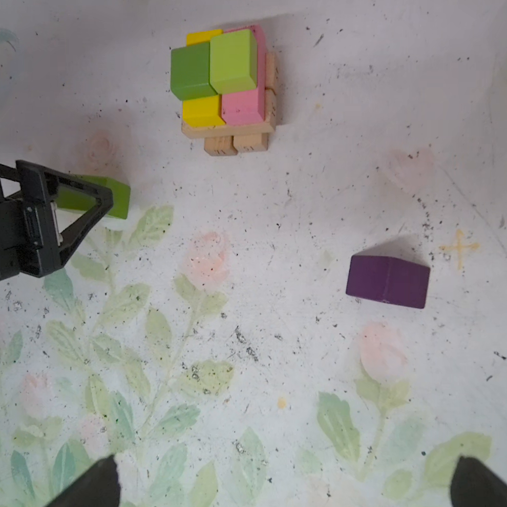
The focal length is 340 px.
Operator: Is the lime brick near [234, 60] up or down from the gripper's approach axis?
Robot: Go up.
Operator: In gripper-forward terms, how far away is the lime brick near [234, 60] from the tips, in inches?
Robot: 8.1 in in the pointing direction.
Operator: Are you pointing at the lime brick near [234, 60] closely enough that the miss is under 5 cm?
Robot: no
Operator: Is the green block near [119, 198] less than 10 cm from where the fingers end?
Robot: no
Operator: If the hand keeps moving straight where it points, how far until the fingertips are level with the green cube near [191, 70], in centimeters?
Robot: Around 21.4 cm forward.
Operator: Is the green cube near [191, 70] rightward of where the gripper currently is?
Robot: no
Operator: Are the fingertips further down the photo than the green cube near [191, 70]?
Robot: Yes.
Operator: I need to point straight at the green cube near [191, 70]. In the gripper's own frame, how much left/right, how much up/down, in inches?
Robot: It's 2.5 in left and 4.0 in up.
